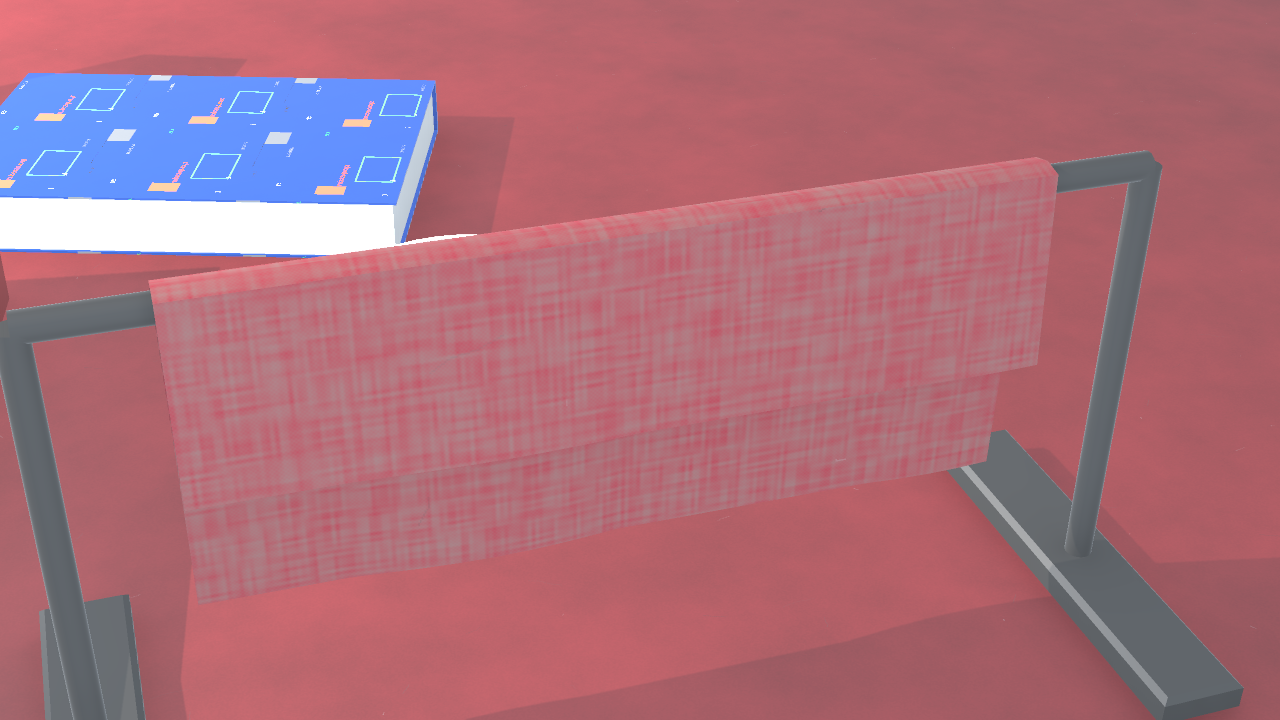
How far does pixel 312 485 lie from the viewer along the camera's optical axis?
0.497 m

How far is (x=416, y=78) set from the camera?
103.3 centimetres

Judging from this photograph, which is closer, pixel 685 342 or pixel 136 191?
pixel 685 342

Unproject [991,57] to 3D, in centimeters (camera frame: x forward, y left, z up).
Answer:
(107.3, -21.8, 18.8)

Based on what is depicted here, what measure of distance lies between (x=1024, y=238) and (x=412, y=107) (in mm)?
462

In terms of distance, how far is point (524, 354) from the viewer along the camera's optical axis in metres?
0.498

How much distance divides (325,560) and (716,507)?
5.14 inches

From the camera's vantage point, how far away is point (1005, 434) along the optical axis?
691 mm

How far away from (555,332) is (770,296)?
67 mm

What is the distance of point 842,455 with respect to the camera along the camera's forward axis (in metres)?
0.583

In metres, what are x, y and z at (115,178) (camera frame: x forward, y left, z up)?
(0.841, 0.255, 0.088)

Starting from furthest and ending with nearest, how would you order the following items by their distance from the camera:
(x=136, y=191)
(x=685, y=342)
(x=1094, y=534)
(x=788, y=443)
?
(x=136, y=191) > (x=1094, y=534) > (x=788, y=443) > (x=685, y=342)

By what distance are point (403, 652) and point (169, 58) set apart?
22.88 inches

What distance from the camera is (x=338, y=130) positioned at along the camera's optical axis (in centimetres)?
89.3

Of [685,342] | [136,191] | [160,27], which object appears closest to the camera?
[685,342]

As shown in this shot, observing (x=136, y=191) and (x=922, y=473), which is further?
(x=136, y=191)

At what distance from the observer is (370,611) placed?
61.2 cm

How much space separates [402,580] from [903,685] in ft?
0.601

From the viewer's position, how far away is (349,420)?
0.490 meters

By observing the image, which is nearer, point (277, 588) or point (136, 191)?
point (277, 588)

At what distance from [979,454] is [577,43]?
558 millimetres

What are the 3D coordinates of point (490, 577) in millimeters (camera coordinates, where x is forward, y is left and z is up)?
(629, 54, -79)

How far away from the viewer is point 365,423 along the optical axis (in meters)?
0.492
